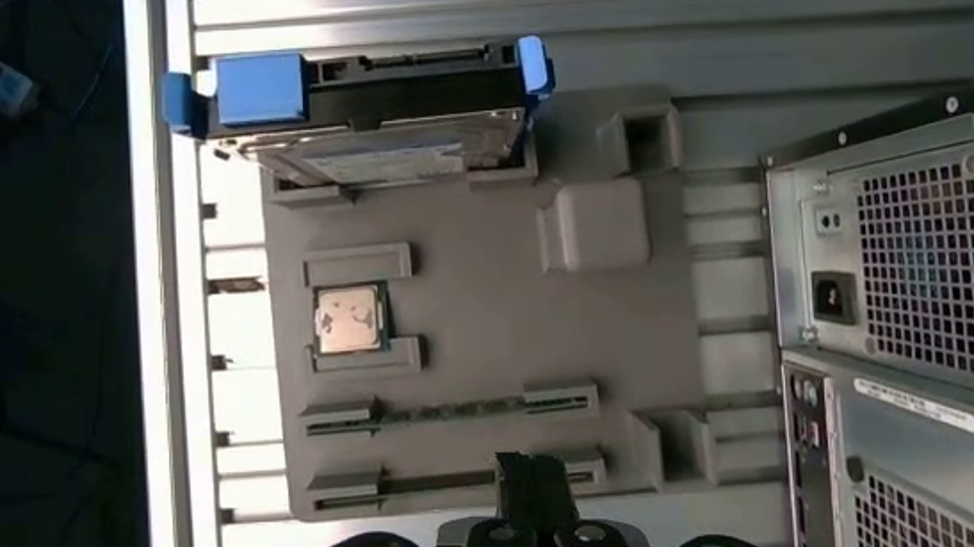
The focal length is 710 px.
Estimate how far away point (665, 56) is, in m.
0.38
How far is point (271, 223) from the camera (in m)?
0.37
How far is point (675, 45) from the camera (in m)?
0.38
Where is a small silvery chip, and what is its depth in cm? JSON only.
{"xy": [349, 314], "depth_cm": 35.5}
